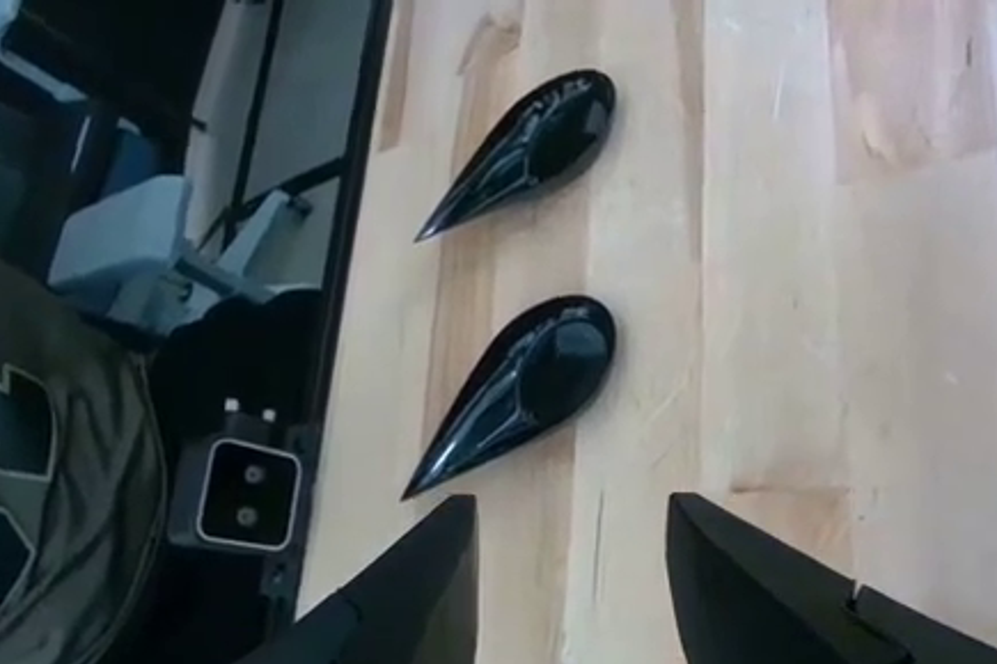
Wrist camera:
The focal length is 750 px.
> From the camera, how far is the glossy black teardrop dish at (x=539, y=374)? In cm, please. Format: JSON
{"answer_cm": 26.2}
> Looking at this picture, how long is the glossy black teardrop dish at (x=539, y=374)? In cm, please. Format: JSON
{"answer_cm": 9.2}
